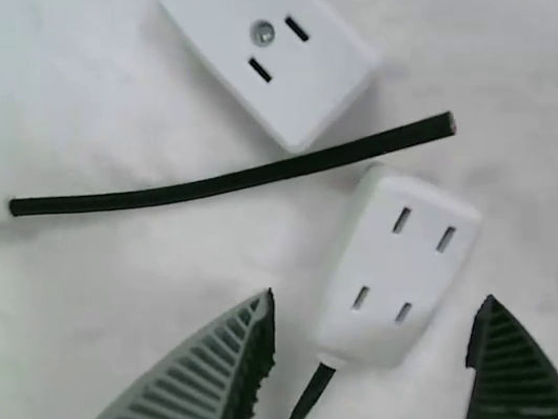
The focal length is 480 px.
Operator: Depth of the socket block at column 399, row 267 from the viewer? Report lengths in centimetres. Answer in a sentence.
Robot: The depth of the socket block at column 399, row 267 is 12.8 cm.
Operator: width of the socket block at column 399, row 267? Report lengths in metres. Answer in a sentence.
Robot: The socket block at column 399, row 267 measures 0.032 m across.
